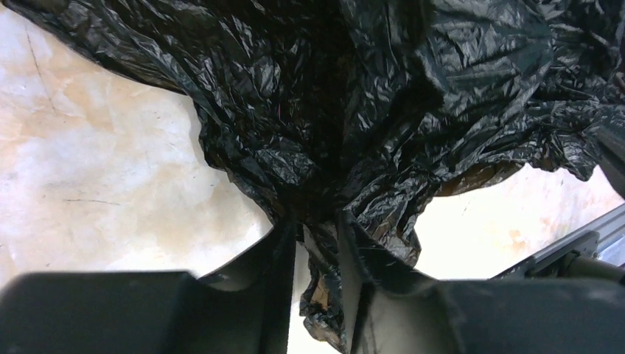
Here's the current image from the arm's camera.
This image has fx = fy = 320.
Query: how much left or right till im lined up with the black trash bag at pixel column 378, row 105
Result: 2.4 cm to the right
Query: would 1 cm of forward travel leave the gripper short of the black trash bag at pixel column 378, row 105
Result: yes
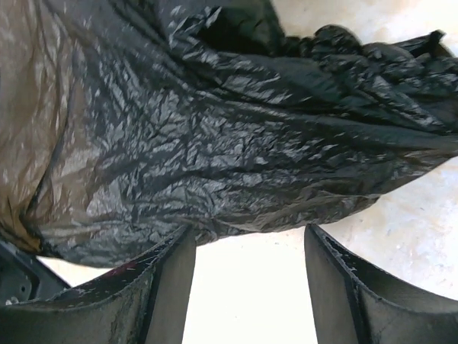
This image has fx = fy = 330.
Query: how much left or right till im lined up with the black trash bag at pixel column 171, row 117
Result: 4.4 cm to the left
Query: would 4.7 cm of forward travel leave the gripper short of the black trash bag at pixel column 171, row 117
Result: yes
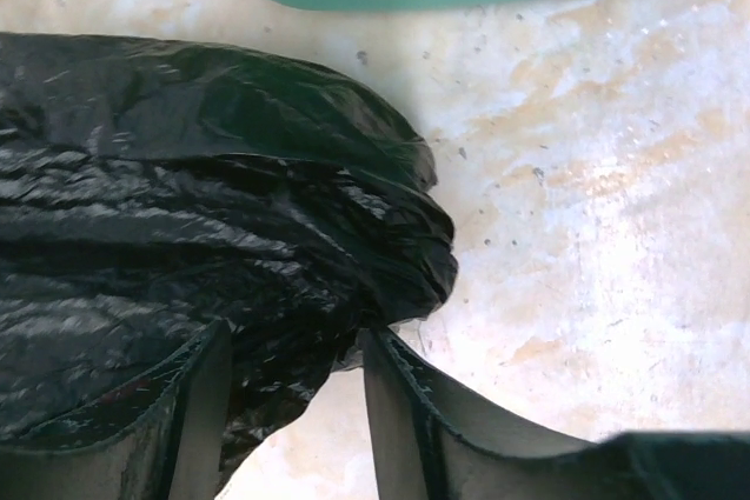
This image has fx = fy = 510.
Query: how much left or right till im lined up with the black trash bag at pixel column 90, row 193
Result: 7.2 cm to the left
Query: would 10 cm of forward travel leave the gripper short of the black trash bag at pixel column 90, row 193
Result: no
